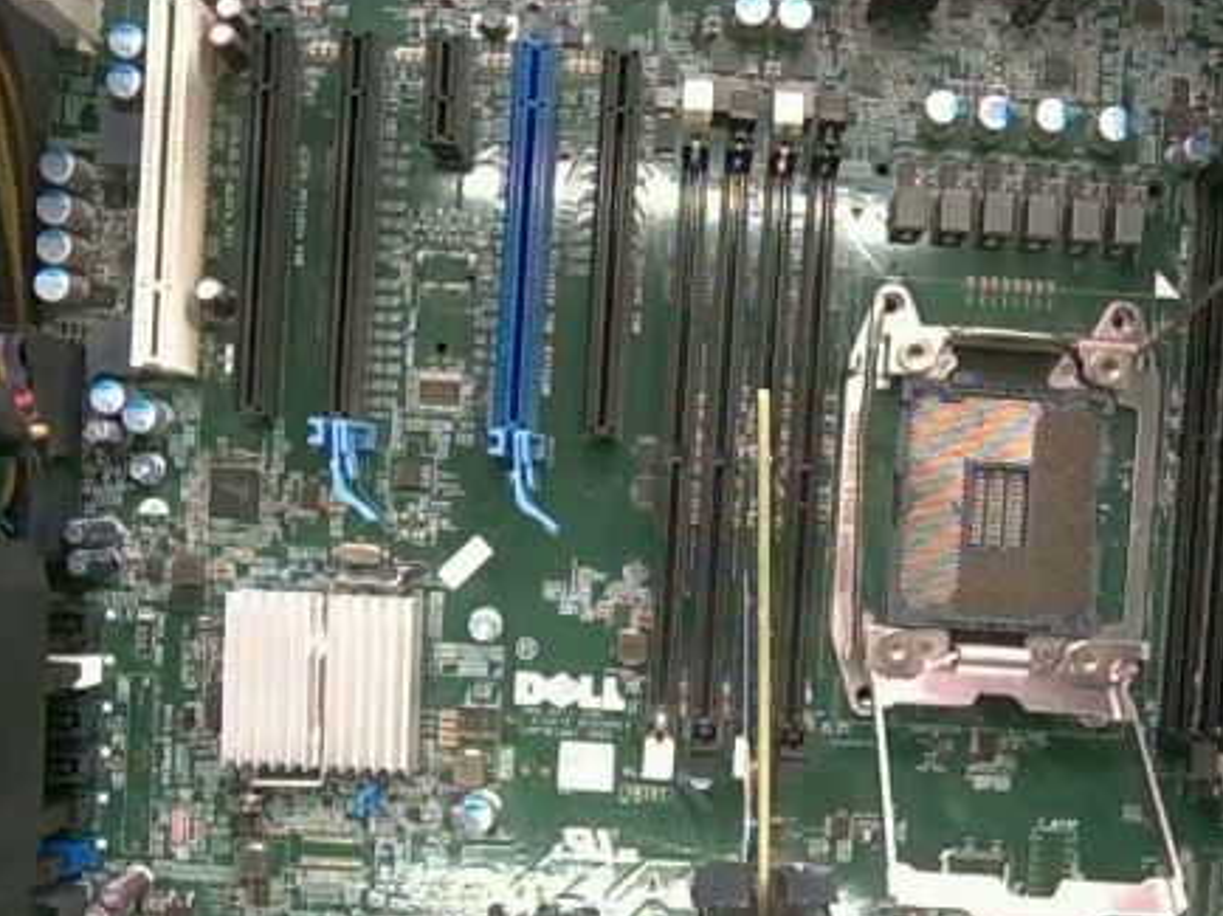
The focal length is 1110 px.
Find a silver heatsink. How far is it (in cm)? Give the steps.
Pixel: (322, 675)
Edges: (223, 686), (420, 693)
Apparent span = √((420 - 223)² + (693 - 686)²) = 197 px
Physical span ≈ 4.6 cm
Distance = focal length · physical span / apparent span = 1110 · 4.6 / 197 = 25.9 cm
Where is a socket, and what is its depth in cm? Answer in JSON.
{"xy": [996, 505], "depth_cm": 26.8}
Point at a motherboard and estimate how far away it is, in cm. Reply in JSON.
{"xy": [519, 579], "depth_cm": 26.7}
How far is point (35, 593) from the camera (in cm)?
23.7
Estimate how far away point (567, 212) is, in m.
0.264
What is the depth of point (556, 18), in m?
0.263
